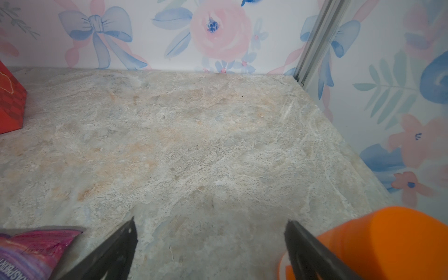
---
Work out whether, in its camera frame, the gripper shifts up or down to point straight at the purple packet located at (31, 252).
down
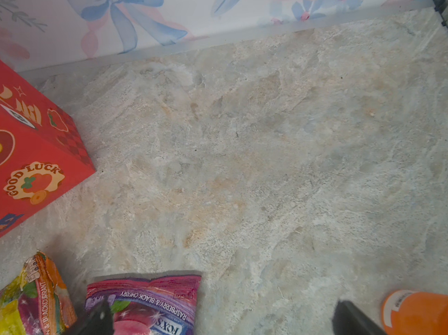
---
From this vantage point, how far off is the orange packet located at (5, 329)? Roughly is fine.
24 centimetres
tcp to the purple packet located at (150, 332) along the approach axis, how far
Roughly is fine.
8 centimetres
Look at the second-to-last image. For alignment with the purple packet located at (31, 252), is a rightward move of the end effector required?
no
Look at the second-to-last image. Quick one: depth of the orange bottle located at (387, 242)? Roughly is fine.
7 centimetres
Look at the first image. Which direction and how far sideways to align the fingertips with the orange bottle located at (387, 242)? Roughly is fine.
right by 8 centimetres
